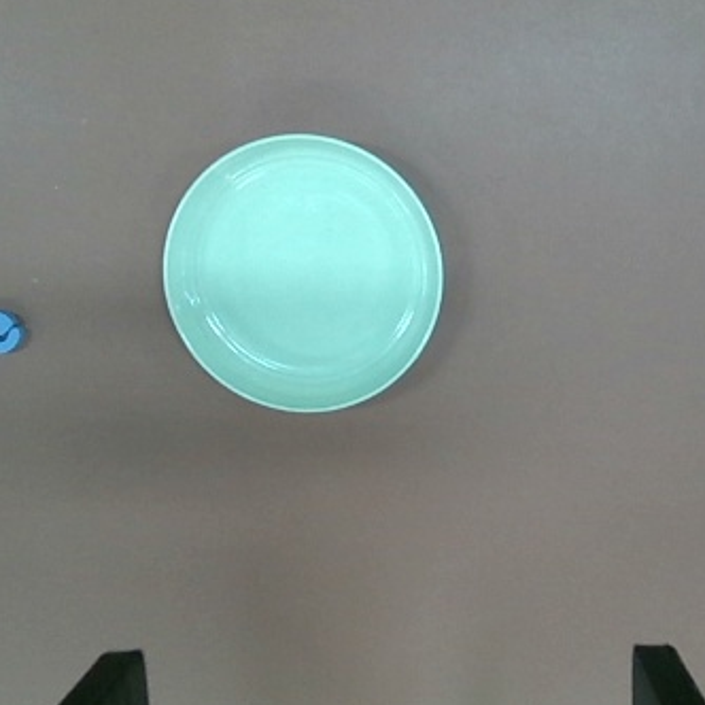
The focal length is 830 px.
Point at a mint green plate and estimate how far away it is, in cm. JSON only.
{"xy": [304, 268], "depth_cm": 60.5}
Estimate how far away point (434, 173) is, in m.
0.592
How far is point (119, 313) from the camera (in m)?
0.616
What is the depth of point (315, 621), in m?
0.674
